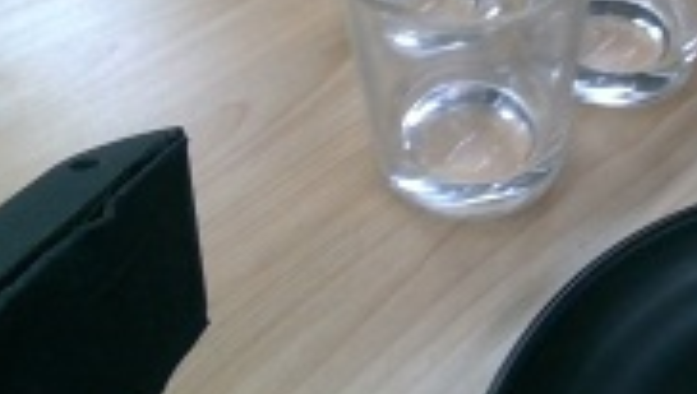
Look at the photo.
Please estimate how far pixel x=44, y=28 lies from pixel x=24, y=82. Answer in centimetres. ~3.2 cm
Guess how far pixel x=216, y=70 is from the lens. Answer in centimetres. ~32.9 cm
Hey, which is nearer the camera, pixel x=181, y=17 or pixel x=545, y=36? pixel x=545, y=36
